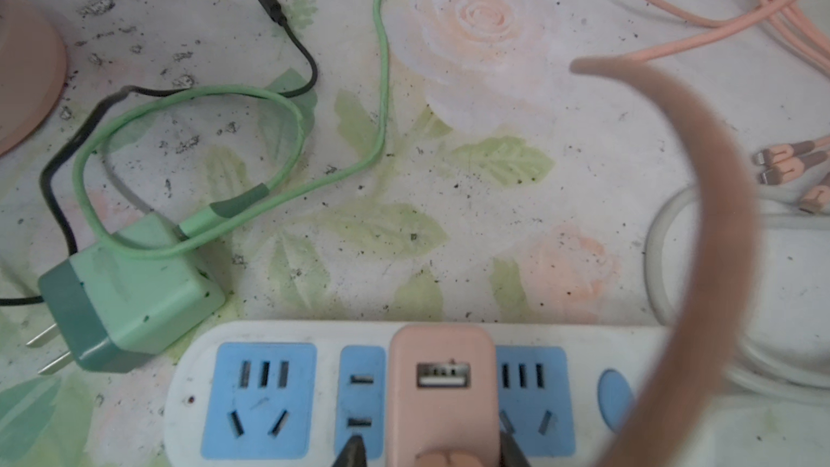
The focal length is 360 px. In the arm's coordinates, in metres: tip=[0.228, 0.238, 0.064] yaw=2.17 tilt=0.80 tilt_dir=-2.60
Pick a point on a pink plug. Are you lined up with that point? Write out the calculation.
Pink plug: pixel (443, 409)
Where the gripper would land if lowered vertically: (425, 454)
Gap right in the image ≈ 0.003 m
Gap up in the image ≈ 0.011 m
Image right, in the arm's axes = (cos(yaw), sin(yaw)) = (cos(2.17), sin(2.17)) = (-0.564, 0.826)
Image up, in the arm's axes = (-sin(yaw), cos(yaw)) = (-0.826, -0.564)
Move = gap right × image right + gap up × image up = 0.003 × (-0.564, 0.826) + 0.011 × (-0.826, -0.564) = (-0.011, -0.004) m
Target = tip + move = (0.228, 0.238) + (-0.011, -0.004) = (0.217, 0.234) m
Distance to move = √((-0.011)² + (-0.004)²) = 0.012 m
Lined up (within 0.02 m)? 0.012 < 0.02, so yes
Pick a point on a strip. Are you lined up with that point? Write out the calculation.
Strip: pixel (184, 442)
Where the gripper would land if lowered vertically: (425, 454)
Gap right in the image ≈ -0.076 m
Gap up in the image ≈ 0.000 m
Image right, in the arm's axes = (cos(yaw), sin(yaw)) = (cos(2.17), sin(2.17)) = (-0.564, 0.826)
Image up, in the arm's axes = (-sin(yaw), cos(yaw)) = (-0.826, -0.564)
Move = gap right × image right + gap up × image up = -0.076 × (-0.564, 0.826) + 0.000 × (-0.826, -0.564) = (0.043, -0.063) m
Target = tip + move = (0.228, 0.238) + (0.043, -0.063) = (0.271, 0.175) m
Distance to move = √(0.043² + (-0.063)²) = 0.076 m
Lined up (within 0.02 m)? 0.076 ≥ 0.02, so no
